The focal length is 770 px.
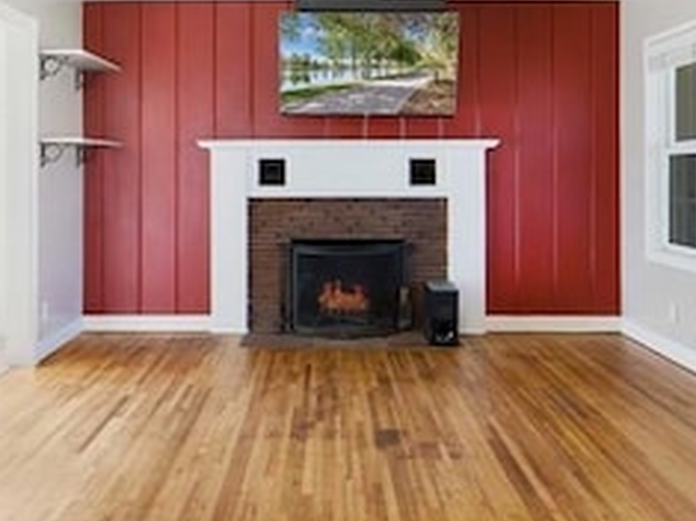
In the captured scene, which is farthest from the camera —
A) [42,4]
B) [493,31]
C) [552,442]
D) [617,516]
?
[493,31]

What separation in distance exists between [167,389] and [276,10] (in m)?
2.90

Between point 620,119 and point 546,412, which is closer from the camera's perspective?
point 546,412

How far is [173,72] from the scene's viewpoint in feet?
18.6

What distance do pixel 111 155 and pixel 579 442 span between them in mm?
3899

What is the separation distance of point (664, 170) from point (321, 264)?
2.52 m

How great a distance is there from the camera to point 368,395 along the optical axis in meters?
4.40

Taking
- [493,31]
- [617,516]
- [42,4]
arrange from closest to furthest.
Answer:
[617,516]
[42,4]
[493,31]

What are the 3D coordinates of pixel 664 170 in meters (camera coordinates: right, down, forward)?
(2.18, -0.66, 5.37)

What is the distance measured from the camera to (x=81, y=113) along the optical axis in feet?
18.6

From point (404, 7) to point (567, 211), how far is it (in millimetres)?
1987

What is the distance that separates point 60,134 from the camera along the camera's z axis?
523 centimetres

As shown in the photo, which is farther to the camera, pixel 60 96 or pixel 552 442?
pixel 60 96

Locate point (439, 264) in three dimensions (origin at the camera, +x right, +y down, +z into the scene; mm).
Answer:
(683, -4, 5895)

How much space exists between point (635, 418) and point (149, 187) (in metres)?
3.68

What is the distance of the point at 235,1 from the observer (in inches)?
220

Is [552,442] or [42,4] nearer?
[552,442]

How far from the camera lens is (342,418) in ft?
13.0

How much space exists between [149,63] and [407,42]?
196 cm

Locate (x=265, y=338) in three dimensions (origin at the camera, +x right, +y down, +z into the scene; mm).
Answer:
(-611, 529, 5637)

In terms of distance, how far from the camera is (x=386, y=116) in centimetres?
575

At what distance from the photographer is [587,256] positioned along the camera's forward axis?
5966 mm

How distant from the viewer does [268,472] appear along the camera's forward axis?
10.8ft
